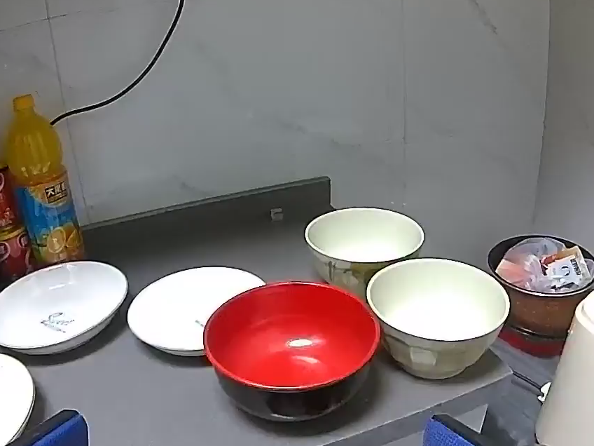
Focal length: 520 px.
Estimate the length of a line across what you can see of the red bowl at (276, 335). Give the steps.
Actual size ≈ 16.5 cm
Edge pixels: (204, 338), (380, 333)
Apparent size = √((380 − 204)² + (338 − 333)²) = 176 px
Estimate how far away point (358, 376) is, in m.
0.427
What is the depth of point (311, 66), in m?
0.793
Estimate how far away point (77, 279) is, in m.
0.709
